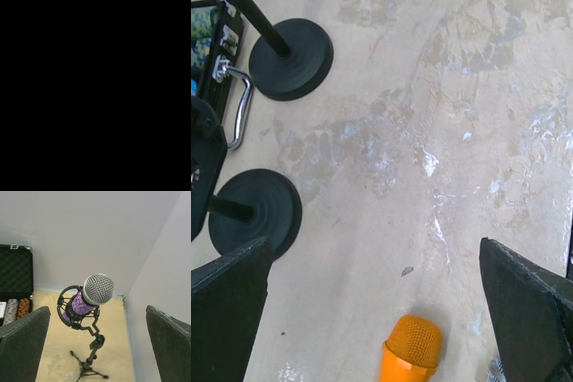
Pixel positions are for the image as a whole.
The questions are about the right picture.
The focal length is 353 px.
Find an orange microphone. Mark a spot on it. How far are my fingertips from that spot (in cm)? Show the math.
Where the fingertips would meet: at (375, 246), depth ≈ 14.8 cm
Orange microphone: at (412, 351), depth ≈ 28.1 cm
Forward = object depth - fingertip depth = 28.1 - 14.8 = 13.3 cm
Right of the fingertips ≈ 2.2 cm
Down from the fingertips ≈ 10.6 cm
Total distance = sqrt(forward^2 + right^2 + down^2) = sqrt(13.3^2 + 2.2^2 + 10.6^2) = 17.1 cm
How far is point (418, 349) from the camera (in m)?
0.281
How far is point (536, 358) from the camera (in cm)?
9.2
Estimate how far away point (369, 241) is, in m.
0.359
